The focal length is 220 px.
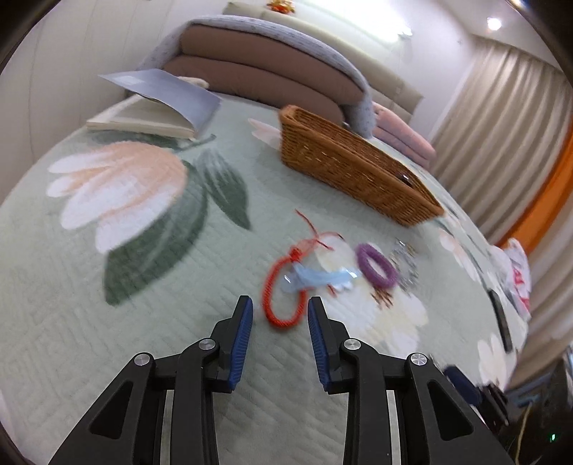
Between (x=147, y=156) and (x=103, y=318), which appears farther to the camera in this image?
(x=147, y=156)

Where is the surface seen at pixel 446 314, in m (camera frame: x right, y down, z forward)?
(0.204, 0.087, 0.210)

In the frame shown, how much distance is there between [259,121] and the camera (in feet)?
1.331

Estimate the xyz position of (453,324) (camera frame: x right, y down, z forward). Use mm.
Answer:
(218, 101, 204)

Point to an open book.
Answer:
[161,107]

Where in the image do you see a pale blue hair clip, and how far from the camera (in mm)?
(319, 277), 170 mm

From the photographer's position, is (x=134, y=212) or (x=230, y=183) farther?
(x=230, y=183)

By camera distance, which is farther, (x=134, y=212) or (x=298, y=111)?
(x=298, y=111)

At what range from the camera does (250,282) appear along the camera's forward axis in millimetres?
145

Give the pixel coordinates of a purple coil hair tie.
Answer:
(377,267)

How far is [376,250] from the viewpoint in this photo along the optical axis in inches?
8.83

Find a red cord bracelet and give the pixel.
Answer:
(283, 286)

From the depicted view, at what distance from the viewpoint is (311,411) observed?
0.324 ft

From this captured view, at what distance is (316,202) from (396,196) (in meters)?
0.124

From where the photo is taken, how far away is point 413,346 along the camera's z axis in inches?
6.20

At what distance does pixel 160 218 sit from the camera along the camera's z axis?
150 millimetres

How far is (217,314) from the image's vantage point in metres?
0.120

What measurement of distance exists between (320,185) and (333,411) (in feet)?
0.847

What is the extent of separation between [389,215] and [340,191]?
0.088 meters

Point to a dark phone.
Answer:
(500, 322)

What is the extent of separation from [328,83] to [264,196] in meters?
0.617

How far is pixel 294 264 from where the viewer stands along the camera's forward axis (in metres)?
0.169
